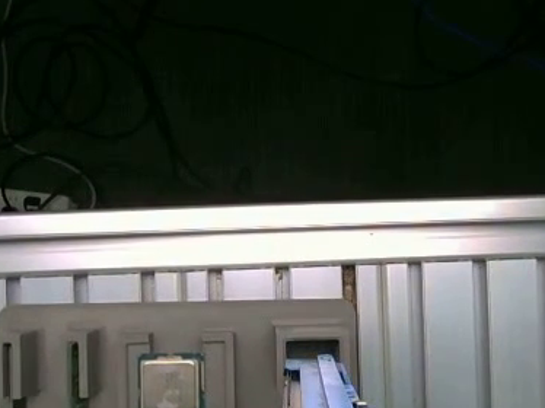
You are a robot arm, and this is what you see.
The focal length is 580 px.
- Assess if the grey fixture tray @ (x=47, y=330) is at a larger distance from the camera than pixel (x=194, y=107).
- No.
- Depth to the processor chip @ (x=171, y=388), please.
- About 31.5 cm.
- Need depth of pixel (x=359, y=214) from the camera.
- Maybe 34.6 cm.
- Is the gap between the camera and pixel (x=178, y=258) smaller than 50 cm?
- Yes.
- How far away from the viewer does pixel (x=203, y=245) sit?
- The camera is 34.4 cm from pixel (x=203, y=245).
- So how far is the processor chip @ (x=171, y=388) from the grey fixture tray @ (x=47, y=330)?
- Close to 7.9 cm.
